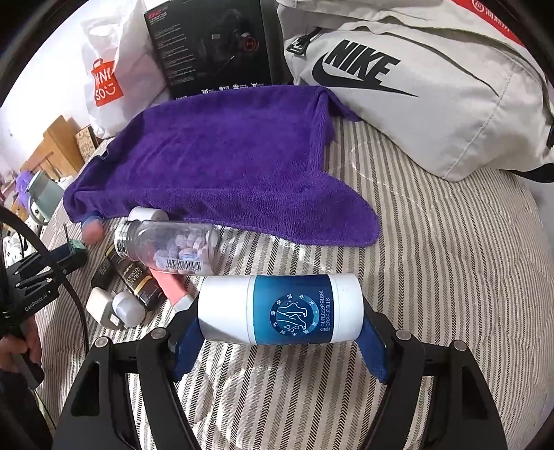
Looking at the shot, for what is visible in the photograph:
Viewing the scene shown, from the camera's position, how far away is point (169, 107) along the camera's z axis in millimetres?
276

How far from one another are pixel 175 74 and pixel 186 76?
26 millimetres

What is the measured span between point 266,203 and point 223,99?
0.761 feet

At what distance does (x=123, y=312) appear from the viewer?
0.12m

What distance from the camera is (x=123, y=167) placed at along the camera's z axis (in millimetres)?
248

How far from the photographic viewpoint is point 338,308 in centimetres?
8.5

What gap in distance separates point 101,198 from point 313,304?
0.24 m

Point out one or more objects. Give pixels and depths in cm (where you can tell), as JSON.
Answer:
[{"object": "dark tube", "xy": [133, 279], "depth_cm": 14.3}, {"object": "pink tube", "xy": [171, 284], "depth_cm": 14.1}, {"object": "clear pill bottle", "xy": [170, 248]}, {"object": "white charger", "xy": [104, 306], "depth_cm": 11.8}]

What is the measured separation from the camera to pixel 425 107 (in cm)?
13.5

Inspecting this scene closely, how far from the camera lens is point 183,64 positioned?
26.0cm

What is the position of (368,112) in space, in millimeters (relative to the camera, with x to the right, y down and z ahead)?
(98, -138, 197)

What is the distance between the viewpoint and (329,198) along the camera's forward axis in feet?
0.44

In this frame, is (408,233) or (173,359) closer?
(173,359)

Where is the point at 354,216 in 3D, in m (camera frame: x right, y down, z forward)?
(0.051, -0.013, 0.144)

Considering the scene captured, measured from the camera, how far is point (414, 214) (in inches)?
6.31

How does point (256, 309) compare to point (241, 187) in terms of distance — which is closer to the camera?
point (256, 309)

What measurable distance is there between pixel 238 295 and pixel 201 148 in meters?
0.21

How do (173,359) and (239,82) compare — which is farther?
(239,82)
